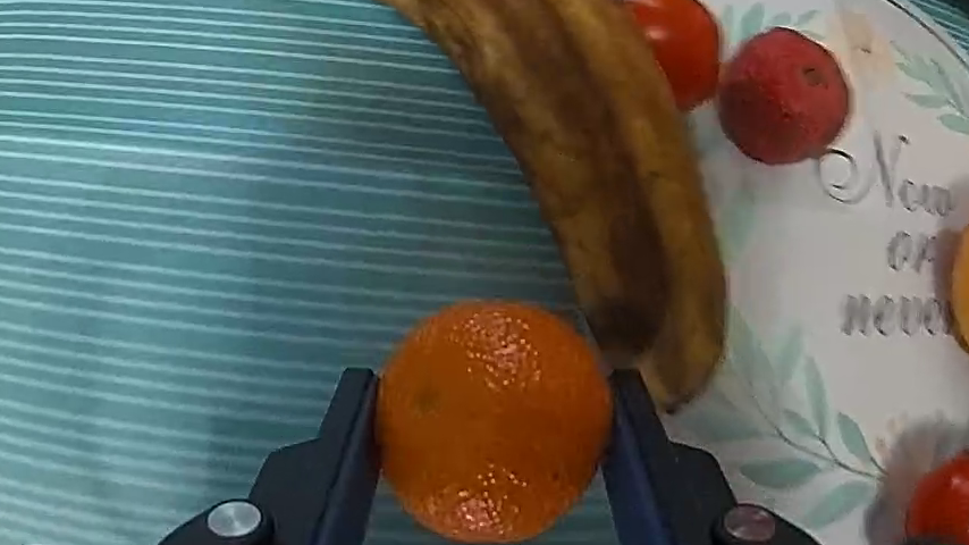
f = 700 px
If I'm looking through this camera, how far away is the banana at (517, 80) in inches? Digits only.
5
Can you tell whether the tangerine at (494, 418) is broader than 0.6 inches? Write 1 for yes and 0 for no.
1
